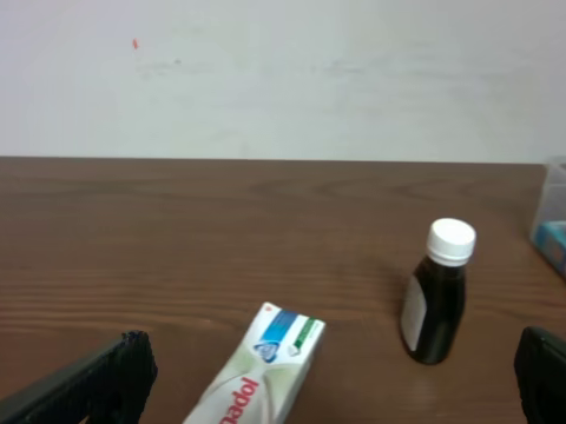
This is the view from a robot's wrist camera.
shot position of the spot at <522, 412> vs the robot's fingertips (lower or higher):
Lower
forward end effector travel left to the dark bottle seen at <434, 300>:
14.3cm
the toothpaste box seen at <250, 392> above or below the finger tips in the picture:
Below
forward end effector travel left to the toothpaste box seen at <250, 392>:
9.2cm
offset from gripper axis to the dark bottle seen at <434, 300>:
Right: 7.6cm / down: 10.1cm
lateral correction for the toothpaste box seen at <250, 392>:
Left
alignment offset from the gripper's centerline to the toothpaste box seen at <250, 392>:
Left: 4.6cm / down: 13.2cm
